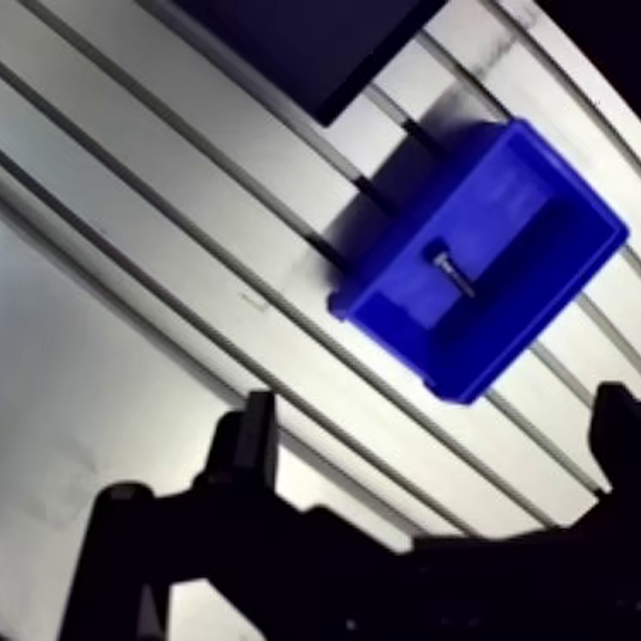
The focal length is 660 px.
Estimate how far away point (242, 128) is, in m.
0.414
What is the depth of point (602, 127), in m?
0.420
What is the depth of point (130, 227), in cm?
43.6
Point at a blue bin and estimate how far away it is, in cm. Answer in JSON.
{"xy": [507, 210], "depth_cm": 43.2}
